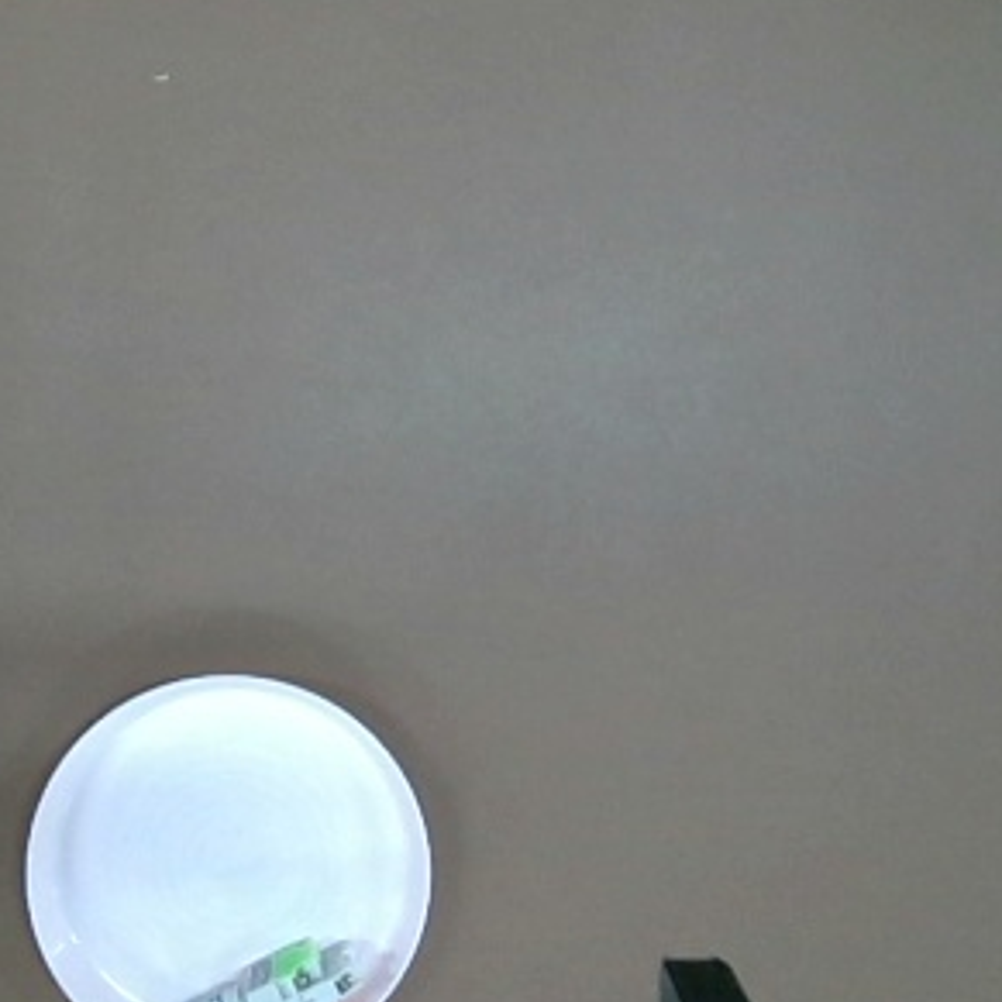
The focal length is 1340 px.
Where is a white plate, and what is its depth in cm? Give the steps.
Pixel: (228, 817)
Edges: (29, 874), (428, 874)
Span in the image = 428 - 29 = 399 px
Actual span ≈ 18.3 cm
Depth = focal length × actual span / span in the image = 1340 × 18.3 / 399 = 61.5 cm
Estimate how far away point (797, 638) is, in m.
0.631
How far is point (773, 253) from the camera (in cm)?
62.5
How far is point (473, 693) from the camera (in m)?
0.627
